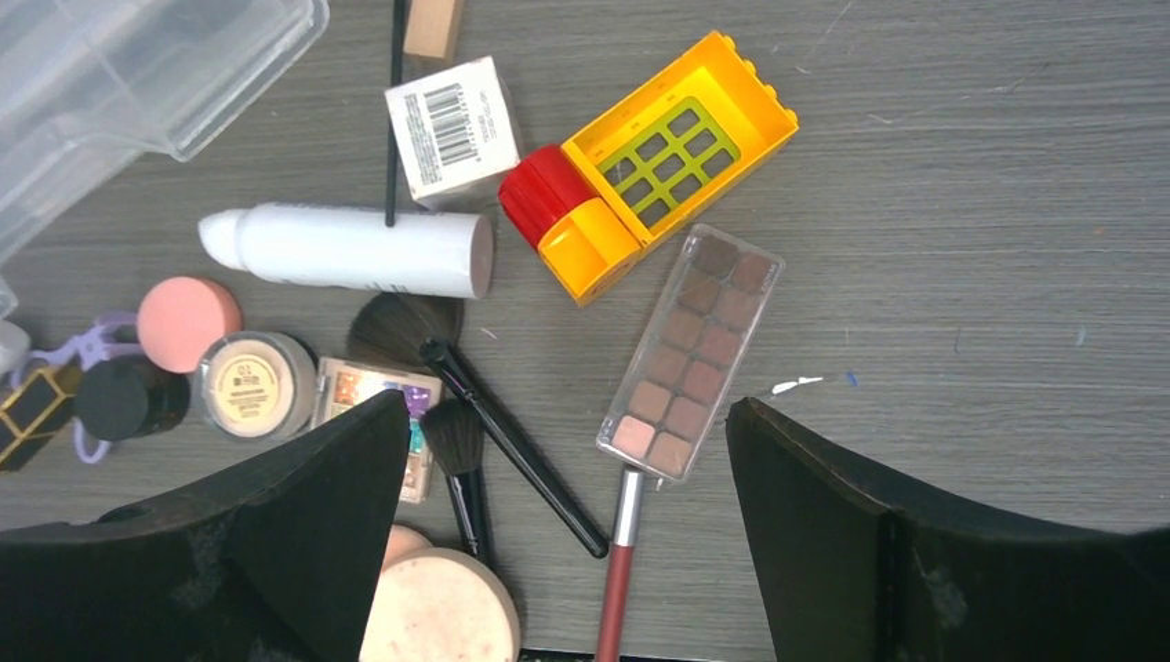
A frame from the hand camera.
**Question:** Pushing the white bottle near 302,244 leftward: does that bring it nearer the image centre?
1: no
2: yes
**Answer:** 1: no

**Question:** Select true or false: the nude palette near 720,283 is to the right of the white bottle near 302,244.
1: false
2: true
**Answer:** 2: true

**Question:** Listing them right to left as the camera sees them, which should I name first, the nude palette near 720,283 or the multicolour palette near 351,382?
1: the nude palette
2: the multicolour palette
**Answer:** 1: the nude palette

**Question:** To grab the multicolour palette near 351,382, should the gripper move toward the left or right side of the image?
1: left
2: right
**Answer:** 1: left

